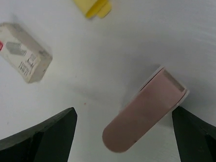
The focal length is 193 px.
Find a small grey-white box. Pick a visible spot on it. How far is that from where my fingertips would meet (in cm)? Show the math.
Where the fingertips would meet: pixel (124, 111), depth ≈ 14.9 cm
Small grey-white box: pixel (24, 59), depth ≈ 17.5 cm
Forward = object depth − fingertip depth = 17.5 − 14.9 = 2.6 cm
Right of the fingertips ≈ -9.2 cm
Down from the fingertips ≈ -4.4 cm
Straight-line distance = √(forward² + right² + down²) = √(2.6² + (-9.2)² + (-4.4)²) = 10.5 cm
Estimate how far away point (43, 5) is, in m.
0.170
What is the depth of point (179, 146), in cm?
13.0
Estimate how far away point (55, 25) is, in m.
0.171
